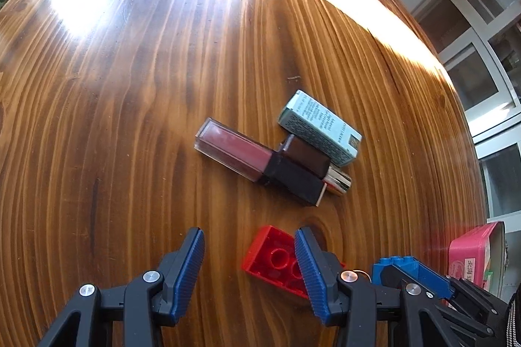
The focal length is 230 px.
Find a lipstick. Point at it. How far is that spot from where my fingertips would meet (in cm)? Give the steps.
Where the fingertips would meet: at (247, 233), depth: about 13.1 cm
Lipstick: at (264, 166), depth: about 14.2 cm
Ahead = object depth - fingertip depth = 14.2 - 13.1 = 1.1 cm
Right of the fingertips: about 1.1 cm
Down from the fingertips: about -3.9 cm
Distance = sqrt(ahead^2 + right^2 + down^2) = sqrt(1.1^2 + 1.1^2 + (-3.9)^2) = 4.2 cm
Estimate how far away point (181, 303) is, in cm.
7.2
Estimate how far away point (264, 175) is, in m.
0.141
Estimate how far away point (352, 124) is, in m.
0.197
